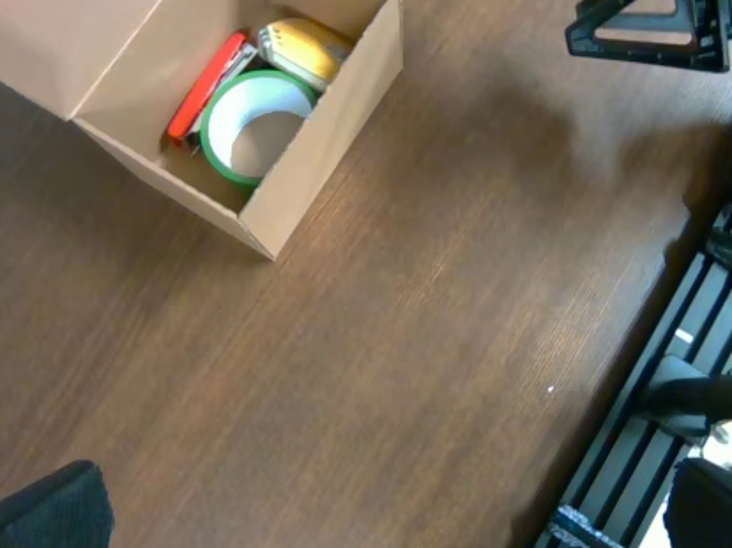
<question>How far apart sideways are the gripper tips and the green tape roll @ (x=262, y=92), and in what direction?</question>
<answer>Left by 99 mm</answer>
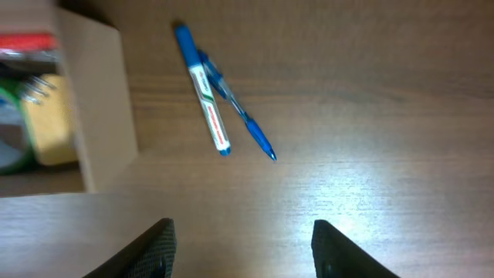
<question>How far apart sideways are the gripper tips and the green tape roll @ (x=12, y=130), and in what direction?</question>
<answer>Left by 258 mm</answer>
